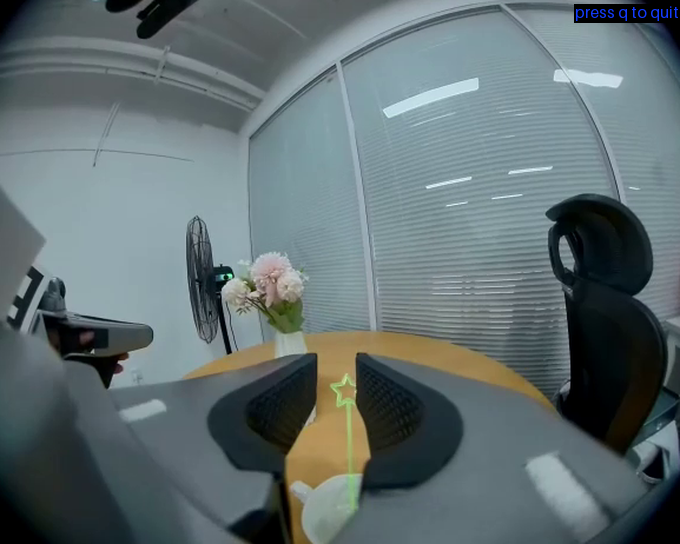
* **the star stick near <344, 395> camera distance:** 0.408 m
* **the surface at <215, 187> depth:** 1.349 m
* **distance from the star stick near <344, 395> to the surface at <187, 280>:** 1.455 m
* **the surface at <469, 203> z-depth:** 0.558 m
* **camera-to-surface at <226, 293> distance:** 0.243 m
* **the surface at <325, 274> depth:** 0.998 m
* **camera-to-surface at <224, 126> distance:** 1.397 m
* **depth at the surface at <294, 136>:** 1.047 m
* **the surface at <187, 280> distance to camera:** 1.161 m
